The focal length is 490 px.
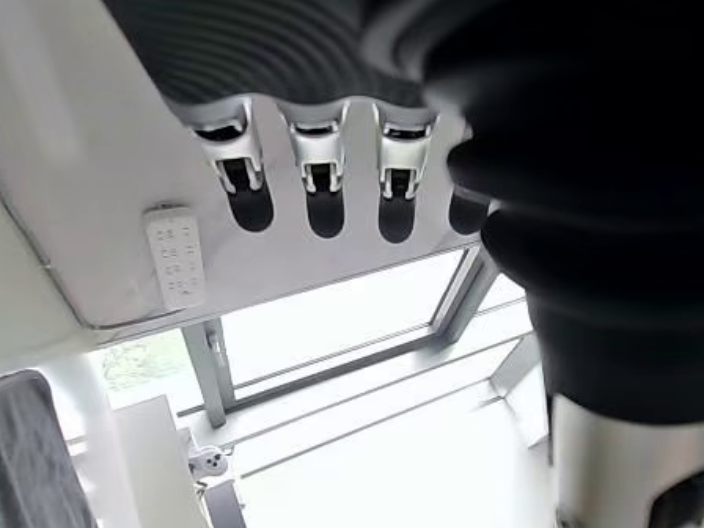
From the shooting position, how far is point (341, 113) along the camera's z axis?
0.13 metres

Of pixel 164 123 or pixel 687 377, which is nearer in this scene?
pixel 687 377

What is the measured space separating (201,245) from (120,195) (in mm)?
154

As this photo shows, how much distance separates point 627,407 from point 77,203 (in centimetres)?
74.7

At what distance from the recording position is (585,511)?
0.241 feet

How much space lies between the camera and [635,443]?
0.06 metres

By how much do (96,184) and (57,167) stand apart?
47mm

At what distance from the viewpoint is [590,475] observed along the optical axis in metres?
0.07

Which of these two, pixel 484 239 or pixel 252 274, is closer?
pixel 484 239

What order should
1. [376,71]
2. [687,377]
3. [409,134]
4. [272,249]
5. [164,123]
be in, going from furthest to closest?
[272,249]
[164,123]
[409,134]
[376,71]
[687,377]

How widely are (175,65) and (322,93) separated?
0.02 metres

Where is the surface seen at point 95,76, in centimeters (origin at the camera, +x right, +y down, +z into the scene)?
(-27.5, -19.9, 58.8)

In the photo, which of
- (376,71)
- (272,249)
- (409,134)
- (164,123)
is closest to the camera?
(376,71)

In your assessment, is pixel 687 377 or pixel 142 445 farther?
pixel 142 445

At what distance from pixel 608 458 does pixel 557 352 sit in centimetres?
2.0

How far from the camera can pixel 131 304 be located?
86.2 centimetres

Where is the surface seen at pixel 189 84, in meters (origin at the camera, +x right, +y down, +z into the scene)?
(-0.026, -0.028, 0.086)

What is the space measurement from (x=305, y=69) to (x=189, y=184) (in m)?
0.70

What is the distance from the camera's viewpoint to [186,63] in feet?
0.26

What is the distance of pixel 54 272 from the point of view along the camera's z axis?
2.465 ft

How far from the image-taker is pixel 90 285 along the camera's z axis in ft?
2.62

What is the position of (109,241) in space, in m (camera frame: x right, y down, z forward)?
(-0.348, -0.030, 0.752)

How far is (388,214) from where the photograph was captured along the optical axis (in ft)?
0.64
